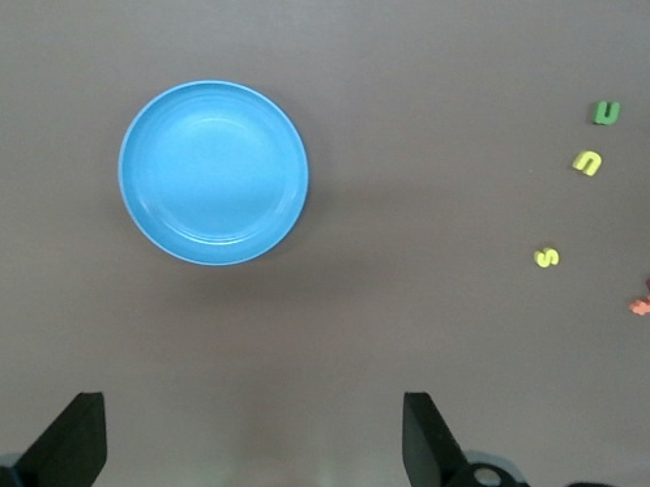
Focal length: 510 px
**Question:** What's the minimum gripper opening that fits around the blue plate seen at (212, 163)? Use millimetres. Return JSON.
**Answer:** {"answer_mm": 196}

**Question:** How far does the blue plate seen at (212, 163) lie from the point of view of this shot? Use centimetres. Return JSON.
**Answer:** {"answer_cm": 54.0}

